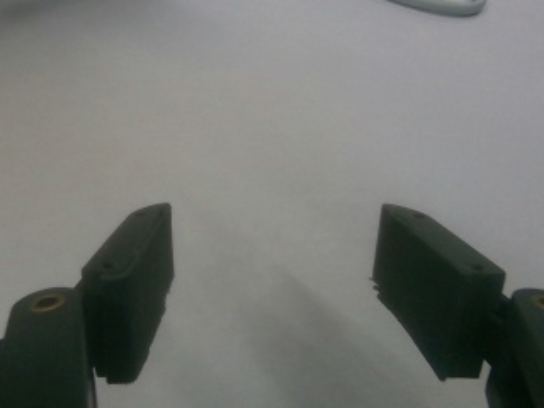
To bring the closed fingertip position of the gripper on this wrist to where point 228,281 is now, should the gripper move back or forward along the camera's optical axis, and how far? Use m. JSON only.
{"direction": "forward", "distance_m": 0.033}

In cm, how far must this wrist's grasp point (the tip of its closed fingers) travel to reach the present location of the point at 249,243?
4.5

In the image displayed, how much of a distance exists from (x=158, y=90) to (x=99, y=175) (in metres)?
0.066

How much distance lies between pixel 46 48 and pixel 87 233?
0.153 metres

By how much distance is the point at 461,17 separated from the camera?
0.890ft

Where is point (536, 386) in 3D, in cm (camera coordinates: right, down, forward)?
(3.8, 2.7, 5.7)

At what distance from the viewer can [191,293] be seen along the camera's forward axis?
14.2 centimetres

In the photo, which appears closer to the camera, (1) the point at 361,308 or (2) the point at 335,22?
(1) the point at 361,308

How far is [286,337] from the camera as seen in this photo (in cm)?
13.4

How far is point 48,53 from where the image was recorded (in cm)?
22.7

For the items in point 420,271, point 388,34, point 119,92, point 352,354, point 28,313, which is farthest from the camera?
point 388,34

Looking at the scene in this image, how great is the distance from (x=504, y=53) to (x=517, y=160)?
0.319ft

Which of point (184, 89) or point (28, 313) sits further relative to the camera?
point (184, 89)

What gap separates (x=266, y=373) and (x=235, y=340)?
1.5 cm

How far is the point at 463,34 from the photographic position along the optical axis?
258 mm

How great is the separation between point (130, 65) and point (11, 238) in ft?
0.410

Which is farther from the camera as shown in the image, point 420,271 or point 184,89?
point 184,89

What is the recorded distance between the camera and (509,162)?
0.190 metres

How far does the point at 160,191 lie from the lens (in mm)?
170

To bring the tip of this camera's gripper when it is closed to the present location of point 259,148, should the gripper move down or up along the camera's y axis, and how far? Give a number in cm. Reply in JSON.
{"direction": "up", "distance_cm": 3.5}

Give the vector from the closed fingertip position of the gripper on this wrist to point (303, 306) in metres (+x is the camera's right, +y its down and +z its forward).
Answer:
(0.012, 0.032, 0.028)

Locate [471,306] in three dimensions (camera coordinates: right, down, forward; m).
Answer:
(0.037, 0.019, 0.072)

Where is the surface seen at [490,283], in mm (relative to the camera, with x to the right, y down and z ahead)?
(40, 15, 71)

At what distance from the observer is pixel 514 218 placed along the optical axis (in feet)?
0.558

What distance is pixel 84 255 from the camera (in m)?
0.149

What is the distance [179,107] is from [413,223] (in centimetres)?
15.4

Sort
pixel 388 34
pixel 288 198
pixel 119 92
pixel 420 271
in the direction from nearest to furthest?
pixel 420 271 → pixel 288 198 → pixel 119 92 → pixel 388 34
